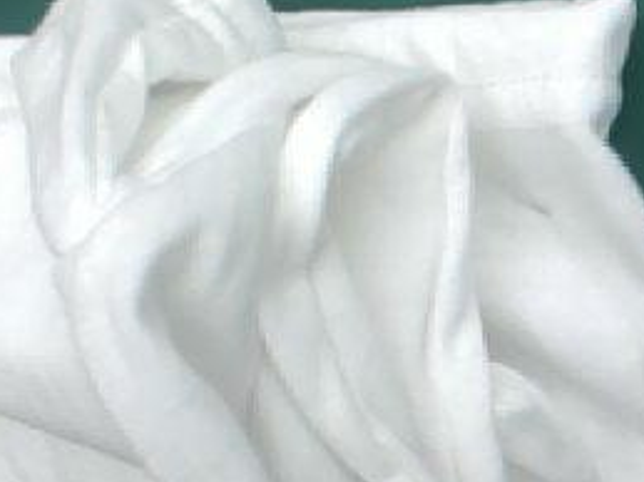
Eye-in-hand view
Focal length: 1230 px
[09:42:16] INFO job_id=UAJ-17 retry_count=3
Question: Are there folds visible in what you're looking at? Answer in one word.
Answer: Yes

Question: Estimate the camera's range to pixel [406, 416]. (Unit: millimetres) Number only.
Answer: 185

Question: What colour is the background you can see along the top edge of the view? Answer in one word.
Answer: Green

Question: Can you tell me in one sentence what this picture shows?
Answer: It shows a close-up of crumpled white fabric with many folds against a dark green background.

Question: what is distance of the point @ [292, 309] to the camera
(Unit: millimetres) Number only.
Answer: 183

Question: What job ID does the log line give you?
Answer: The job ID is UAJ-17.

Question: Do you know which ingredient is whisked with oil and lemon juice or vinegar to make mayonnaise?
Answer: Egg yolk

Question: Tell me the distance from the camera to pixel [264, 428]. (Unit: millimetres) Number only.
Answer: 183

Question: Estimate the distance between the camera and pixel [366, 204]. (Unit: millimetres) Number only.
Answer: 189

